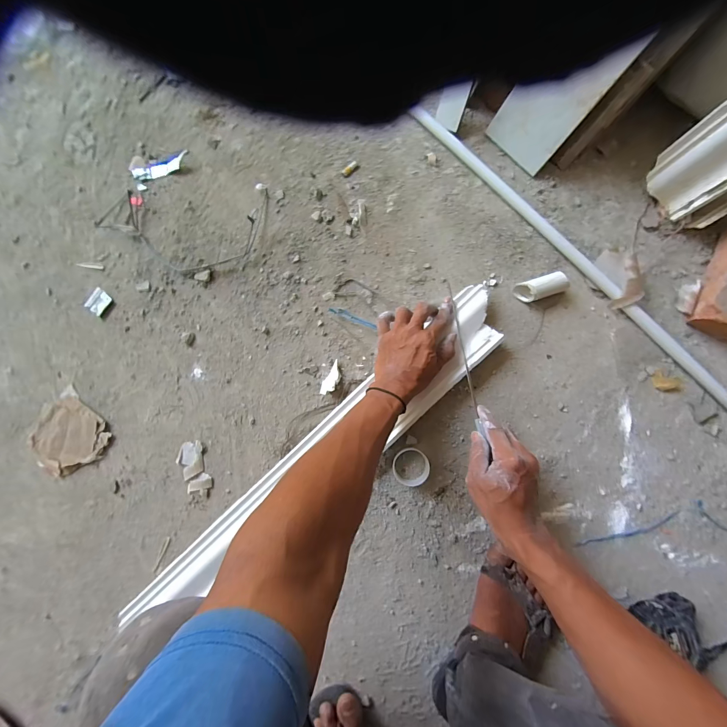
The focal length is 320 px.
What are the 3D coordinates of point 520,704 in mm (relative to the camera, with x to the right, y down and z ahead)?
(144, 313, 293)

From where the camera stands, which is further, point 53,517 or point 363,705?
point 53,517

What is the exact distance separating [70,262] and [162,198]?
203mm

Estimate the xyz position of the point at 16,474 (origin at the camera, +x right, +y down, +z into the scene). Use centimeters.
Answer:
(-60.6, 19.4, 55.9)

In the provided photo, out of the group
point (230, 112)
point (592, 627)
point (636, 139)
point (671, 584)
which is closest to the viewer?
point (592, 627)

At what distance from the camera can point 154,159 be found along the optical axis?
0.583 meters

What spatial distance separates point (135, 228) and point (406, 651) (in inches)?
32.83

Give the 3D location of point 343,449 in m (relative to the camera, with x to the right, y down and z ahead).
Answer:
(-0.019, 0.083, 0.307)

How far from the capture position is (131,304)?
563 millimetres

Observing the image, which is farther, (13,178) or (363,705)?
(13,178)

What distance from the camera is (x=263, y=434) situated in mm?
528

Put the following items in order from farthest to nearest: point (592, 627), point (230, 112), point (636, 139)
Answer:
1. point (230, 112)
2. point (636, 139)
3. point (592, 627)

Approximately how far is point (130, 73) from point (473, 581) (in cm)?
109.1

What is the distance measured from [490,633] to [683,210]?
26.17 inches

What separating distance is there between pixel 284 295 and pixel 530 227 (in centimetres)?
42.0

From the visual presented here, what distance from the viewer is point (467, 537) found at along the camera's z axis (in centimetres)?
49.5

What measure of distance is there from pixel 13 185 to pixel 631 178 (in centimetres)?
109.9

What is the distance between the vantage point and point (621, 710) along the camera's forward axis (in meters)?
0.271

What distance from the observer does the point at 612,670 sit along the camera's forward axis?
0.931 ft

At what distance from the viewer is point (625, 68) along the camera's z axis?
0.407 m

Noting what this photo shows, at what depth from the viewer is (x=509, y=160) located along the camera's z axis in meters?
0.533

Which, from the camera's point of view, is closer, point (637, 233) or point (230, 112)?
point (637, 233)

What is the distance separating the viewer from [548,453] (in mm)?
494
